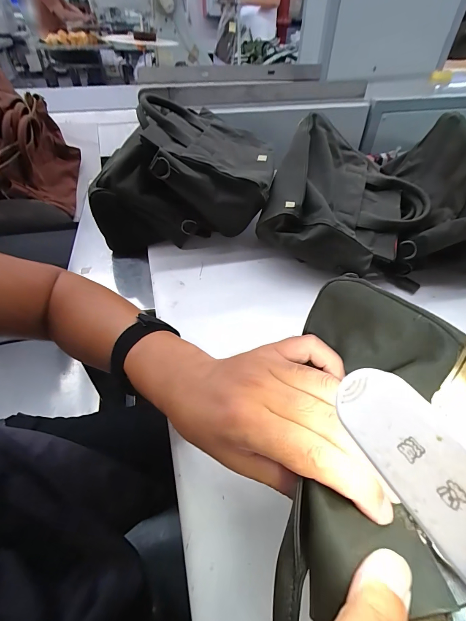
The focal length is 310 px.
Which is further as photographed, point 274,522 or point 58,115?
point 58,115

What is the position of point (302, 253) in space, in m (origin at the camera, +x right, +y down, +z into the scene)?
(0.108, -0.089, 0.486)

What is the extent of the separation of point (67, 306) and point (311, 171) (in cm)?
46.0

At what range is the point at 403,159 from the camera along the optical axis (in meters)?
0.641

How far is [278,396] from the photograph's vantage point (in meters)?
0.182

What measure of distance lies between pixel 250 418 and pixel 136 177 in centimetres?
45.2

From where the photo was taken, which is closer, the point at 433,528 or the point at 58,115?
the point at 433,528

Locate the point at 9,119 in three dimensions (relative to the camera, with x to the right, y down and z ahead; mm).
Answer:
(-507, -434, 706)

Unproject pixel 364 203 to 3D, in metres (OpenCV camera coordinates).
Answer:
(0.217, -0.176, 0.510)

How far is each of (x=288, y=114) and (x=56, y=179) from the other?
0.778 m

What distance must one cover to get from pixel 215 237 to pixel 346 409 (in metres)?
0.494

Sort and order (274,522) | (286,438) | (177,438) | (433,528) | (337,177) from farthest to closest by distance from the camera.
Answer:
(337,177) > (177,438) > (274,522) > (286,438) > (433,528)

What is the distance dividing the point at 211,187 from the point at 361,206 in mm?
244

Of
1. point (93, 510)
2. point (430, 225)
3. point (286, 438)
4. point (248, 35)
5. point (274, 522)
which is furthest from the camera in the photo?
point (248, 35)

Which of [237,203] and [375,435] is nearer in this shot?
[375,435]

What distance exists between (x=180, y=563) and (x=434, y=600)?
95.6 centimetres

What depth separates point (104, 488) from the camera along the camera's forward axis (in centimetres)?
42.7

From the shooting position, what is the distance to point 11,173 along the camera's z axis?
0.708 meters

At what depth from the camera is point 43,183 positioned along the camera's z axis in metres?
0.815

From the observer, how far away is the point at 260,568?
0.261 meters

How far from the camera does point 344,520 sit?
16.1 cm

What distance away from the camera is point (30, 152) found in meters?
0.725

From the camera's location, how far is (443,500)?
0.081 metres
